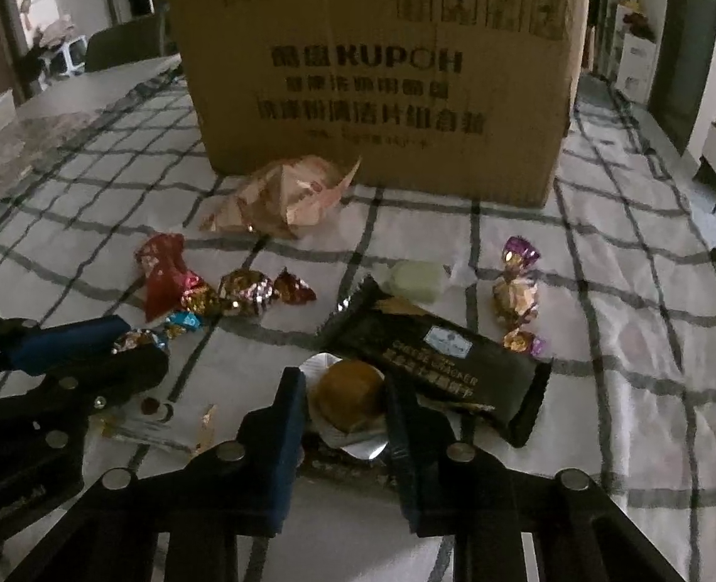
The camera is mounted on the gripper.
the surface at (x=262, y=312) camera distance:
17.1 cm
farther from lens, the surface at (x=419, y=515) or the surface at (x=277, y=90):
the surface at (x=277, y=90)
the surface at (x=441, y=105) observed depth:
18.2 cm
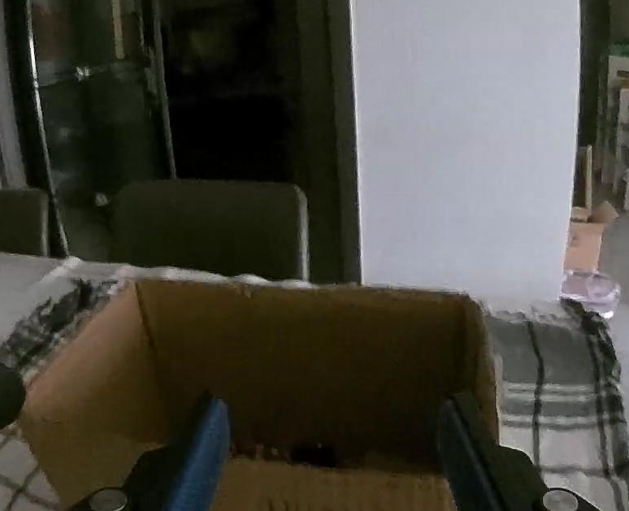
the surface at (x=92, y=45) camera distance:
159.5 cm
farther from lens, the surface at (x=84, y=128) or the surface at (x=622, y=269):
the surface at (x=622, y=269)
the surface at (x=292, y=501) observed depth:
18.0 cm
